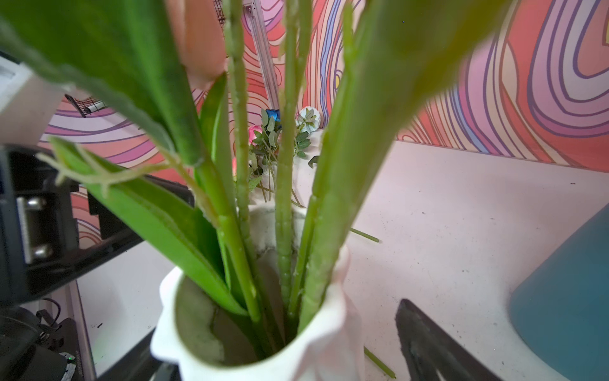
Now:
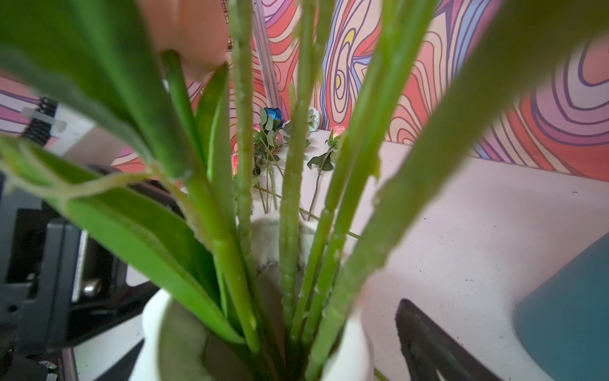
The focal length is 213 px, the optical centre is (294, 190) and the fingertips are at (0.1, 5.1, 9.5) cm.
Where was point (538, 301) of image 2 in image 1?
[529, 287]
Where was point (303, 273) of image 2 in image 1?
[297, 254]
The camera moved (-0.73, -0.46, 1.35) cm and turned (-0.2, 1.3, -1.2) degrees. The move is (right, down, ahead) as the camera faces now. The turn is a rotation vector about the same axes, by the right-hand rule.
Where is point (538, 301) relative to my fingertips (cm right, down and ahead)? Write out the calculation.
In image 1: (529, 287)
Lens distortion: small
With the camera's turn undone = (529, 287) rotated by (0.2, -1.3, 1.2) degrees = (516, 289)
Parallax in x = 516 - 538 = -22 px
Pixels from centre = 516 - 294 = 222 px
Depth = (focal length * move right - pixels from centre * move ahead) / parallax = (213 * (-0.73) - 222 * 1.35) / (-22) = (-155.49 - 299.7) / (-22) = -455.19 / (-22) = 20.7 cm
Right of the camera ≈ 23.8 cm
Down from the camera ≈ 10.0 cm
From the fingertips = (right, down, depth) - fingertips = (23.8, 10.0, 20.7) - (0.1, 5.1, 9.5) = (23.7, 4.9, 11.2) cm
Is that point where the fingertips would close? no
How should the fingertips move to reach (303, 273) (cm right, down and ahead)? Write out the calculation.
In image 1: (297, 254)
Lens distortion: small
With the camera's turn undone = (297, 254) rotated by (0.2, -1.3, 1.2) degrees = (291, 253)
Parallax in y = 253 - 273 = -20 px
Pixels from centre = 253 - 190 = 63 px
Depth = (focal length * move down - pixels from centre * move ahead) / parallax = (213 * (-0.46) - 63 * 1.35) / (-20) = (-97.98 - 85.05) / (-20) = -183.03 / (-20) = 9.2 cm
Right of the camera ≈ 0.4 cm
Down from the camera ≈ 3.3 cm
From the fingertips = (right, down, depth) - fingertips = (0.4, 3.3, 9.2) - (0.1, 5.1, 9.5) = (0.3, -1.8, -0.3) cm
Is that point where the fingertips would close? maybe
